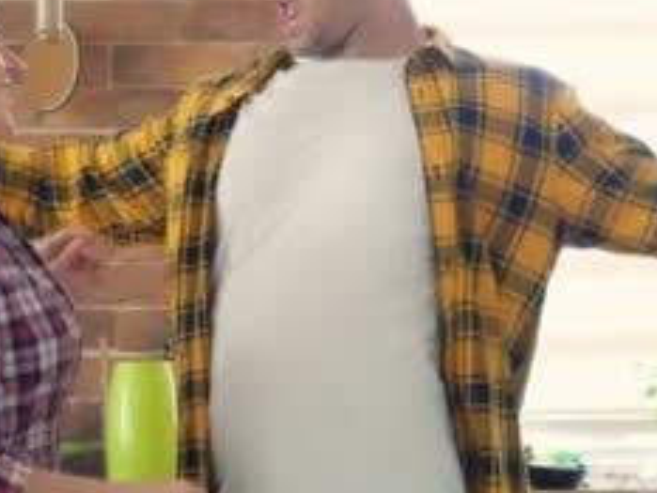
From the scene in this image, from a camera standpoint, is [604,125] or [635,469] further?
[635,469]

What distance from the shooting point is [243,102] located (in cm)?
244

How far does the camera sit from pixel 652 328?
371 centimetres

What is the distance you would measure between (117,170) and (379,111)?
383 mm

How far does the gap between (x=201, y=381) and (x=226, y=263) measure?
5.1 inches

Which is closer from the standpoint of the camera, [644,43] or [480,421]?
[480,421]

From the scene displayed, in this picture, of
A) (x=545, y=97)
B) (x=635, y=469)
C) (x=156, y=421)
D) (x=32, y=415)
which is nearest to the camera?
(x=32, y=415)

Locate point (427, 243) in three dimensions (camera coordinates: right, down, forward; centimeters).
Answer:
(10, 0, 234)

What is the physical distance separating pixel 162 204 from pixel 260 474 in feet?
1.47

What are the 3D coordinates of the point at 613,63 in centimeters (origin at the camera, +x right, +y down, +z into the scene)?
(47, -30, 373)

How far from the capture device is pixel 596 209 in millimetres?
2415

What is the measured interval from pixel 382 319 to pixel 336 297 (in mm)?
52

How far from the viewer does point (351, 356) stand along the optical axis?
229 cm

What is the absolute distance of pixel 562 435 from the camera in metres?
3.66

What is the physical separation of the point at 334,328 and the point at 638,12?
1602 mm

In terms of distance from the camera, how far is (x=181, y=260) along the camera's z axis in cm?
240

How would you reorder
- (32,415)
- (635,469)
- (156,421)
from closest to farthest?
(32,415) < (156,421) < (635,469)

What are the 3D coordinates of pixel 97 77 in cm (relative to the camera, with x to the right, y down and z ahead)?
(-36, -26, 345)

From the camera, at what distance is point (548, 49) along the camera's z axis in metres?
3.71

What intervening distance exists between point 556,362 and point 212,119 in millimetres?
1378

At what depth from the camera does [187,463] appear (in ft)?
7.76

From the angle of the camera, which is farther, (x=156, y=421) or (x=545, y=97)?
(x=156, y=421)

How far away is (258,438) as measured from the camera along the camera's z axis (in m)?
2.29
